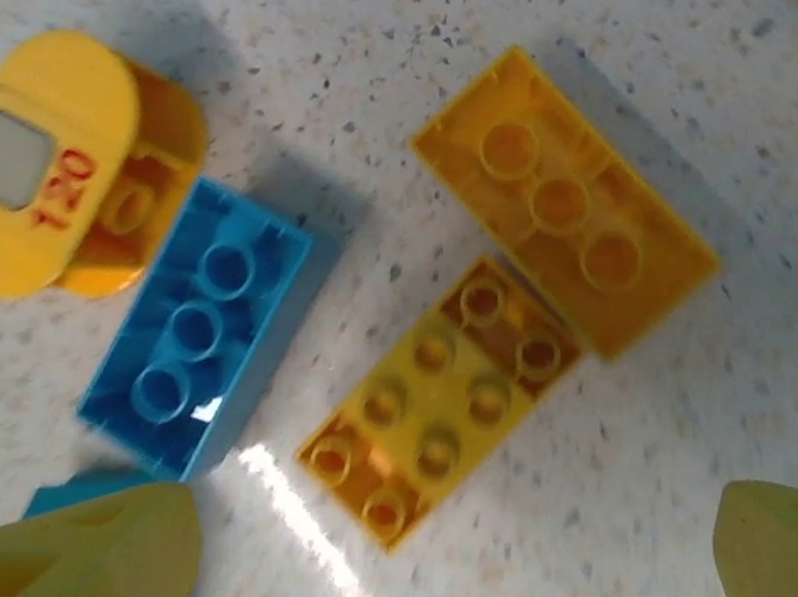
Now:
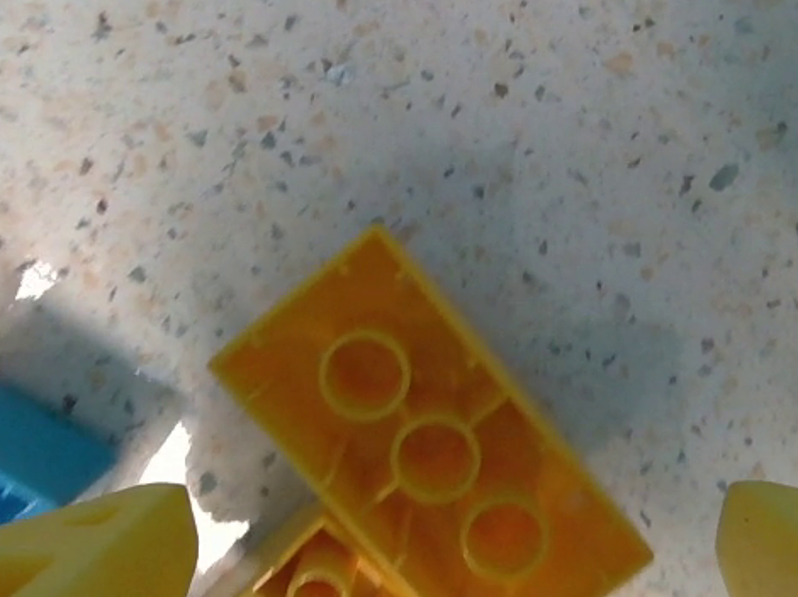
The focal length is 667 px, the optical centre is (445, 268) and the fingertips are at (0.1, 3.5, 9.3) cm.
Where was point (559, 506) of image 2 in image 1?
[651, 238]
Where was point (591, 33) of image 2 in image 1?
out of view
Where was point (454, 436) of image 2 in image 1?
[573, 191]
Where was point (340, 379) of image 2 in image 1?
[493, 153]
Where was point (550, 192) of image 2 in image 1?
[633, 49]
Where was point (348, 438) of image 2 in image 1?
[500, 197]
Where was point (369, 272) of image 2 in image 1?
[511, 78]
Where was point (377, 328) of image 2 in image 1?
[517, 116]
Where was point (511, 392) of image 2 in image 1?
[612, 153]
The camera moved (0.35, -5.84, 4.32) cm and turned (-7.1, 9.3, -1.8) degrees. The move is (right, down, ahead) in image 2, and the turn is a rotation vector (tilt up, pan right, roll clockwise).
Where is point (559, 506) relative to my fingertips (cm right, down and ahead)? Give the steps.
Same point in image 1: (651, 238)
Lens distortion: small
With the camera's turn undone = (651, 238) rotated by (7.1, -9.3, 1.8) degrees = (541, 161)
Disparity in y = 161 - 506 = -345 px
Pixels from centre = 161 - 268 = -107 px
Depth = (focal length × move down - pixels from centre × move ahead) / disparity = (667 × (-5.84) - (-107) × 4.32) / (-345) = (-3895.28 - (-462.24)) / (-345) = -3433.04 / (-345) = 10.0 cm
Right of the camera = (x - centre x) × depth / focal length = (559 - 445) × 10.0 / 667 = 1.7 cm
Down from the camera = (y - centre y) × depth / focal length = (506 - 268) × 10.0 / 667 = 3.6 cm
Offset = (right, down, depth) - fingertips = (1.7, 3.6, 10.0) - (0.1, 3.5, 9.3) = (1.6, 0.1, 0.7) cm
Between the fingers? maybe
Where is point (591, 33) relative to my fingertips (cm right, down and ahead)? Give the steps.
Same point in image 1: out of view, so can't triangulate
Estimated depth ≈ 11.1 cm
Right of the camera = (x - centre x) × depth / focal length = (591 - 445) × 11.1 / 667 = 2.4 cm
Down from the camera = (y - centre y) × depth / focal length = (33 - 268) × 11.1 / 667 = -3.9 cm
Offset = (right, down, depth) - fingertips = (2.4, -3.9, 11.1) - (0.1, 3.5, 9.3) = (2.3, -7.4, 1.8) cm
Between the fingers? no
